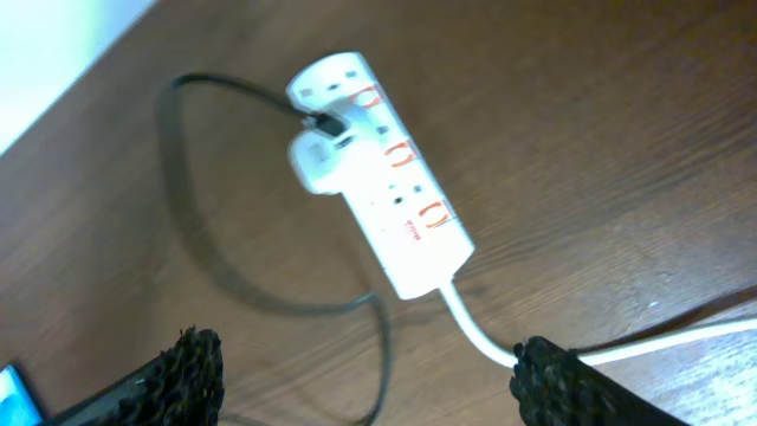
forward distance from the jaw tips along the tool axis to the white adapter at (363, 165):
20.3 centimetres
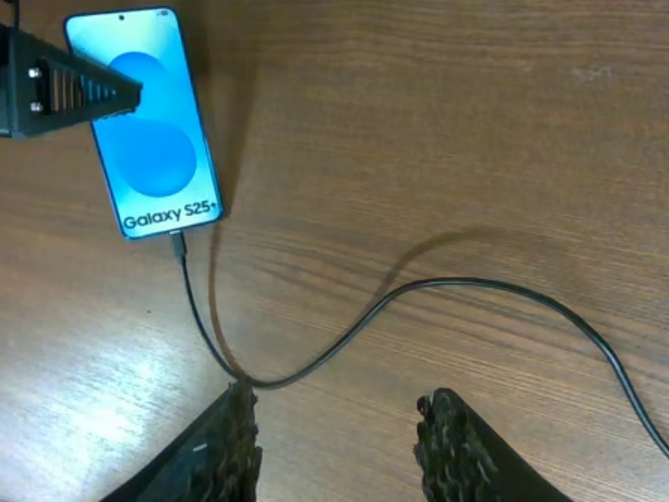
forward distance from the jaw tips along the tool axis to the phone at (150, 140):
27.4 centimetres
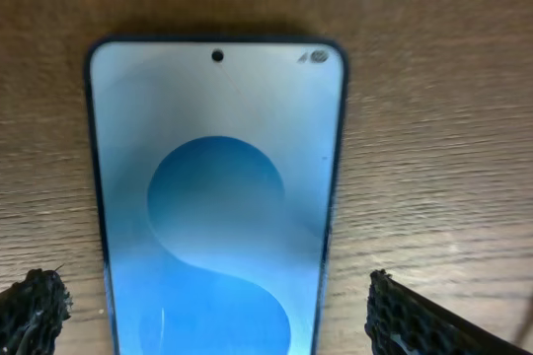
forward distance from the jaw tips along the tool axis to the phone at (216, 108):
2.6 centimetres
